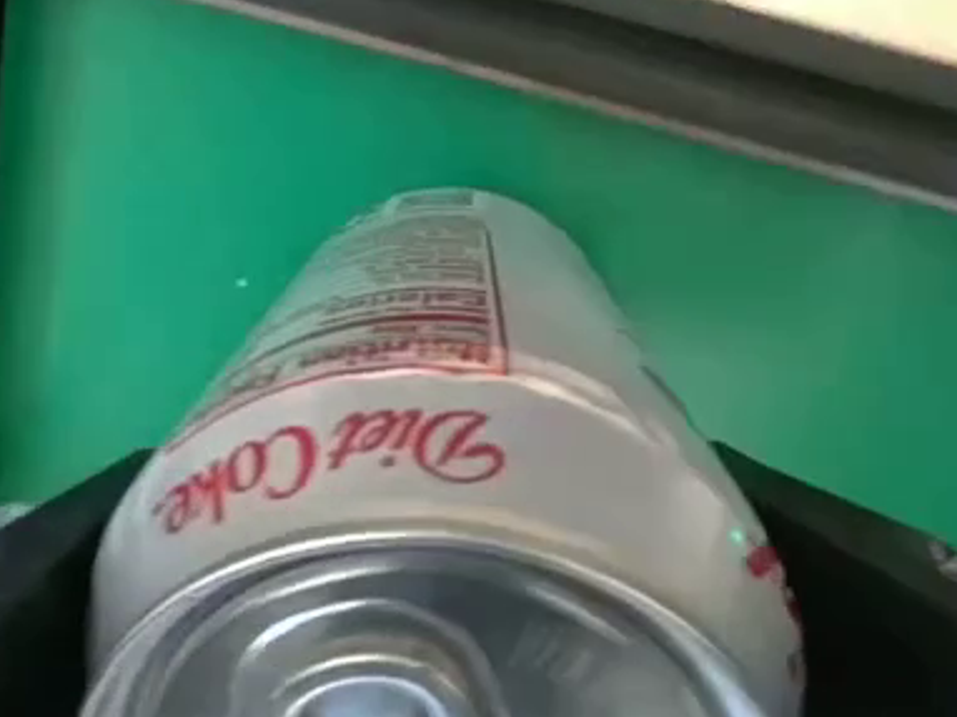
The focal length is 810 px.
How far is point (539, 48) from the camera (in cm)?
13.8
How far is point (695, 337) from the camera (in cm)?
16.5
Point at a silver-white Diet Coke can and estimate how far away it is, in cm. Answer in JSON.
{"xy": [447, 605], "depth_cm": 6.4}
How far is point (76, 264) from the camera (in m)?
0.180
